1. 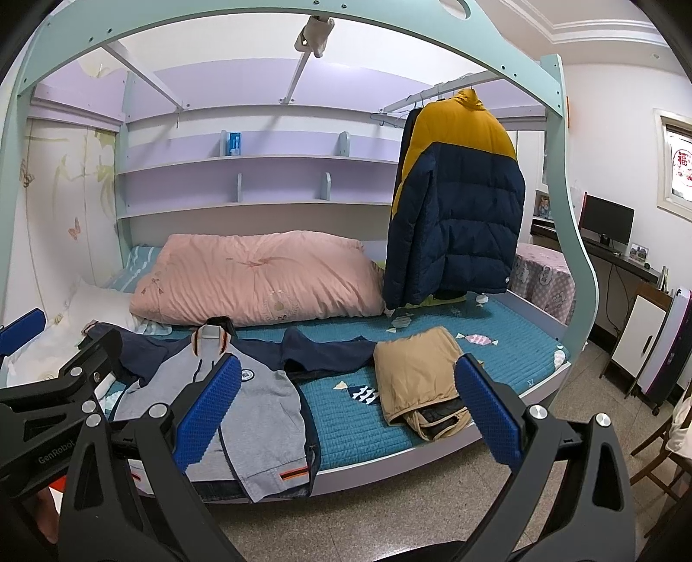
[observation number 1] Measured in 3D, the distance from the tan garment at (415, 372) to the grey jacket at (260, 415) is 39.1 centimetres.
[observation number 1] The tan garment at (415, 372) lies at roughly 61.7 centimetres from the camera.
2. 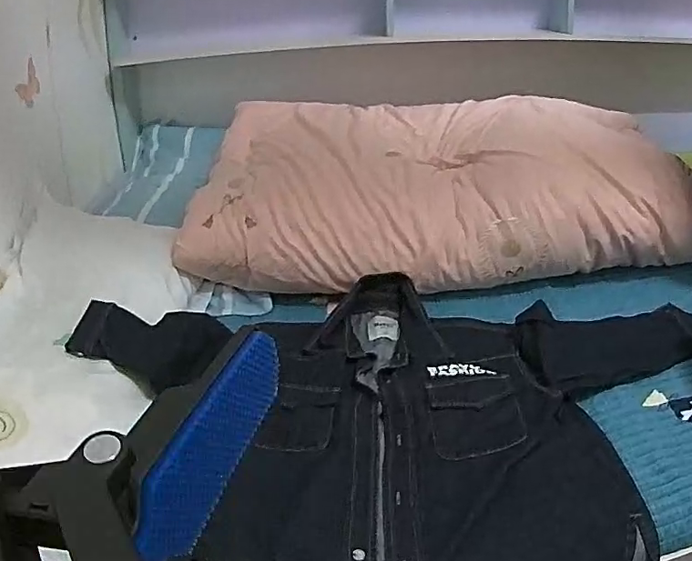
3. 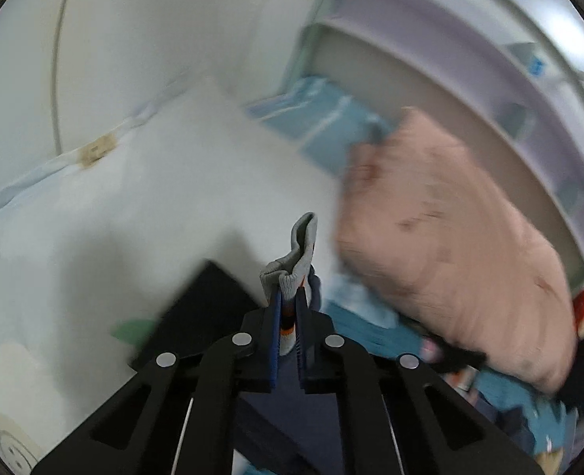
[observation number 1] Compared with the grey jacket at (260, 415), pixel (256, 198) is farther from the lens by 78.0 centimetres.
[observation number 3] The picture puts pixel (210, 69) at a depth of 34.2 centimetres.
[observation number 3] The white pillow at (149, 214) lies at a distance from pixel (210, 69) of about 29.7 centimetres.
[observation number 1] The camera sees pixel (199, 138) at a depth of 111.5 centimetres.
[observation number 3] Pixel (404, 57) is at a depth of 53.9 centimetres.
